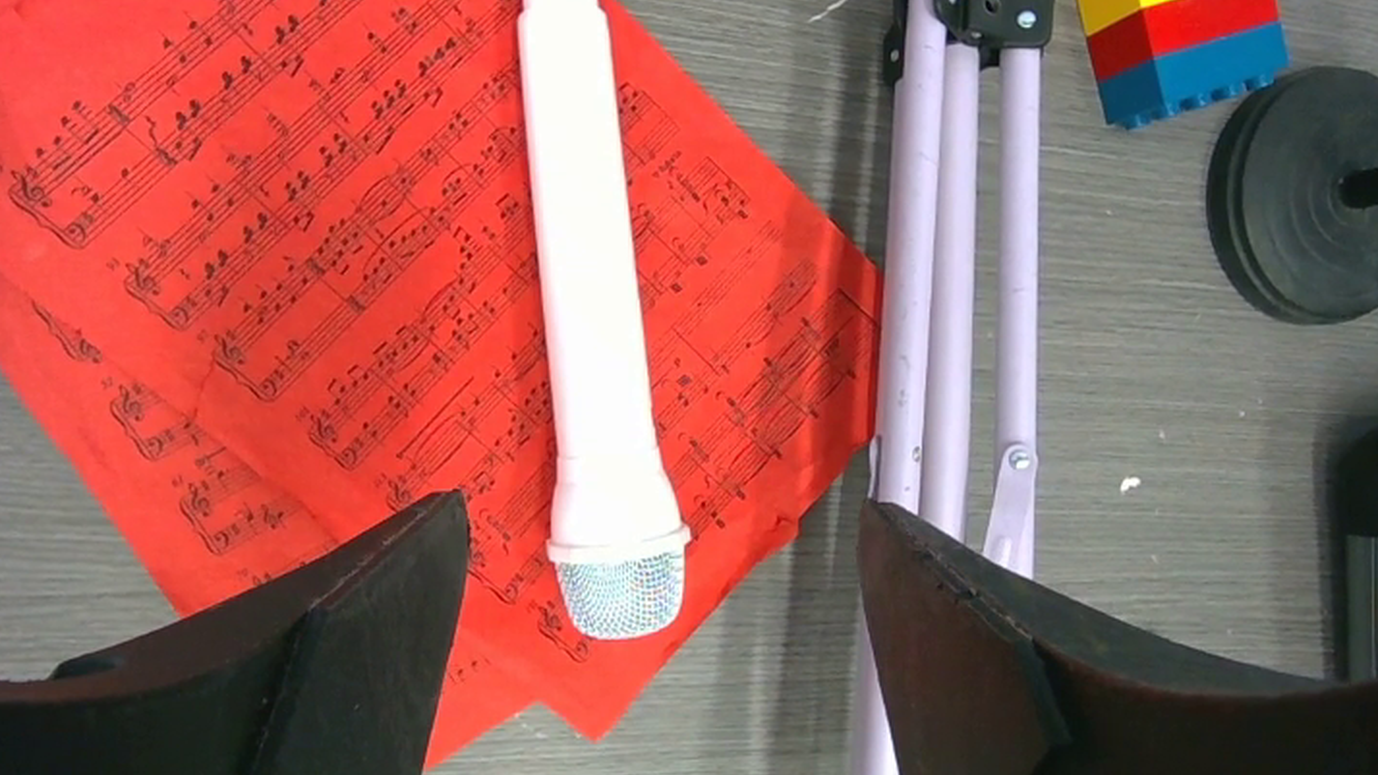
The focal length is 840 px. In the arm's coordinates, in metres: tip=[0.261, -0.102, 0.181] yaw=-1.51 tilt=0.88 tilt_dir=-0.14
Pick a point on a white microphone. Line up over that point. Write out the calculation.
White microphone: pixel (621, 538)
Where the gripper would land: (569, 459)
Error right in the picture ≈ 0.016 m
Error up in the picture ≈ -0.025 m
Picture right, in the arm's axes = (cos(yaw), sin(yaw)) = (cos(-1.51), sin(-1.51)) = (0.061, -0.998)
Picture up, in the arm's axes = (-sin(yaw), cos(yaw)) = (0.998, 0.061)
Move = error right × picture right + error up × picture up = 0.016 × (0.061, -0.998) + (-0.025) × (0.998, 0.061) = (-0.024, -0.017) m
Target = tip + move = (0.261, -0.102) + (-0.024, -0.017) = (0.237, -0.119) m
Length of the move = √((-0.024)² + (-0.017)²) = 0.029 m
Already lined up (within 0.02 m)? 0.029 ≥ 0.02, so no
